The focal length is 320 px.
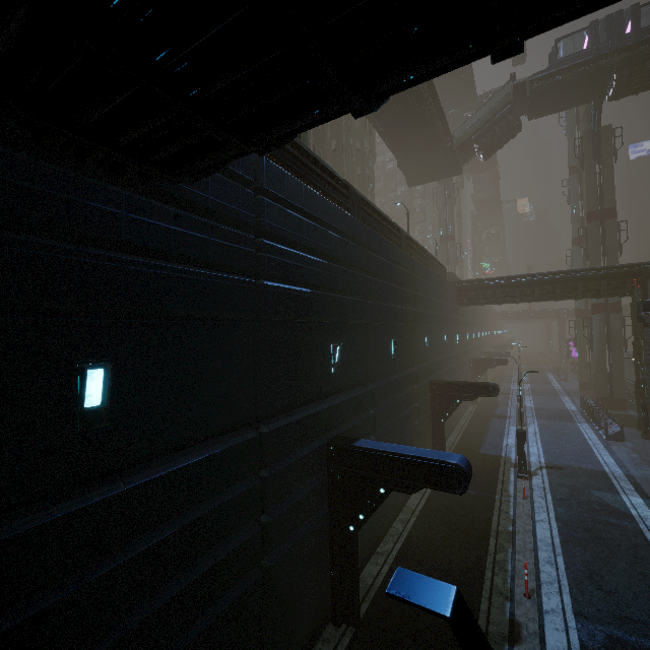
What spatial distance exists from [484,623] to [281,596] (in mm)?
5746

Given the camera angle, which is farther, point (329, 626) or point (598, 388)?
point (598, 388)

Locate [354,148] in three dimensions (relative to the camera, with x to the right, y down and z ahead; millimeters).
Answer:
(3512, -20654, 38094)

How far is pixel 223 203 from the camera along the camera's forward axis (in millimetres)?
6152

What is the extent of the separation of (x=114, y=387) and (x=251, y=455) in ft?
9.86

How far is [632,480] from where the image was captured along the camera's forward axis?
1659 cm

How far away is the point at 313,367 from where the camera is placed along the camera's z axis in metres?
8.98

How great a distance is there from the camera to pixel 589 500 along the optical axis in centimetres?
1485

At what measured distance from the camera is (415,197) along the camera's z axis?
70438 millimetres

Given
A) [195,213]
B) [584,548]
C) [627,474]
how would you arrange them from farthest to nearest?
[627,474], [584,548], [195,213]

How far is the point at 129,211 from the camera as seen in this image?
4.63 meters

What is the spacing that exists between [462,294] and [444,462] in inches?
917

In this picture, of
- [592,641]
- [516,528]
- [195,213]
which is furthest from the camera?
[516,528]

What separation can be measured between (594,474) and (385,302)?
15.3m

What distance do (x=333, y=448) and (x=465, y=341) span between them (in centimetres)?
2954

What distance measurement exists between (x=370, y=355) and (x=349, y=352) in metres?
1.73

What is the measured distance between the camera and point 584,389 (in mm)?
40000

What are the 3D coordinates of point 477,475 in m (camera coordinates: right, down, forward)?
(8.30, 8.19, 17.64)

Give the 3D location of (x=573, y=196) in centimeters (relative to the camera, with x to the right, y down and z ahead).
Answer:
(3118, -1613, 4081)

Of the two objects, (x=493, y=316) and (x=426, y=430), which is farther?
(x=493, y=316)

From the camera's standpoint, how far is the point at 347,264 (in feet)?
35.2

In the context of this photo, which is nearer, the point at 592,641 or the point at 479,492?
the point at 592,641

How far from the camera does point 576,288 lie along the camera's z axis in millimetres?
24125
